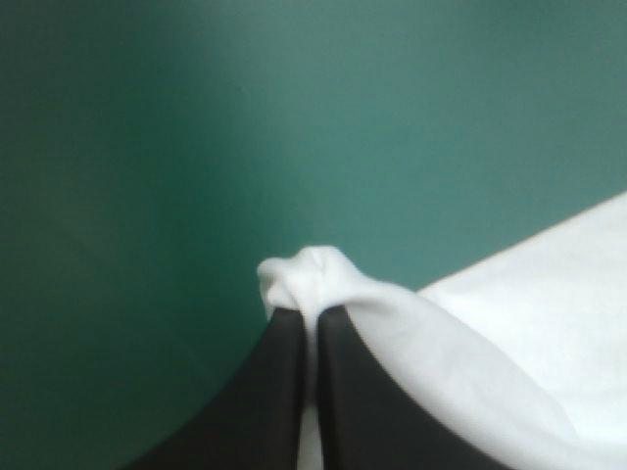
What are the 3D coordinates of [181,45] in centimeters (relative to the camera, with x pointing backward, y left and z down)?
(-26.4, 6.9, -9.0)

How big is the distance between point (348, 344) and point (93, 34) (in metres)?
0.25

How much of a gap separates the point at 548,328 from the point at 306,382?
0.12 meters

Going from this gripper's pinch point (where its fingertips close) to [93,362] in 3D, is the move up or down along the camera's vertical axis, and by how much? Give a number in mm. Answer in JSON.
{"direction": "down", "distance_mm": 36}

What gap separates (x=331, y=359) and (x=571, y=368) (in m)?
0.14

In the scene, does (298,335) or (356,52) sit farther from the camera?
(356,52)

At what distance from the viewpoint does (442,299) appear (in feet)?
0.65

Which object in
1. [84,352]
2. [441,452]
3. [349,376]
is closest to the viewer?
[441,452]

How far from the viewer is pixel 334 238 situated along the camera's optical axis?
0.732 ft

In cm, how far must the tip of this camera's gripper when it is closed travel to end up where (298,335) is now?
2.3

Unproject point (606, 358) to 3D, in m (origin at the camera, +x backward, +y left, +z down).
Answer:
(-0.187, -0.113, 0.057)

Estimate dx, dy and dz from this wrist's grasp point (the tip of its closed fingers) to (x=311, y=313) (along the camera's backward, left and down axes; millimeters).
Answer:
(11, 1, -8)

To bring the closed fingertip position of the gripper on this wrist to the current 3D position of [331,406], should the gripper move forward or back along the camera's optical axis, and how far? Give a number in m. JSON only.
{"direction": "back", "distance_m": 0.041}

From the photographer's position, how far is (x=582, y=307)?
194mm

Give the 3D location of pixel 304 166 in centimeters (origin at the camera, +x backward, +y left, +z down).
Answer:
(-23.5, 0.3, -2.1)

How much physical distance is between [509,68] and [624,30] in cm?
5.8

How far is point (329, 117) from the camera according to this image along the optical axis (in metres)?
0.24

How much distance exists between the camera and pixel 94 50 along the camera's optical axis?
269mm

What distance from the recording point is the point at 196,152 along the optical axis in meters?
0.24

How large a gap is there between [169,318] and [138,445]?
2.06 inches

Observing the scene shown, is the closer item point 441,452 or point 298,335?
point 441,452

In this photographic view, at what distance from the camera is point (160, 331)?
0.718 feet

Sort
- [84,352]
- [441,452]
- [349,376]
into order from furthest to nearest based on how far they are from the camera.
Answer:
[84,352], [349,376], [441,452]

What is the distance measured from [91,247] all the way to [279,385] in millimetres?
185

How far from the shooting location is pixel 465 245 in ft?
0.71

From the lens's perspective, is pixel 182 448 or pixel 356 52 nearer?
pixel 182 448

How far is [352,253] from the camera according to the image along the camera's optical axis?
22.0 cm
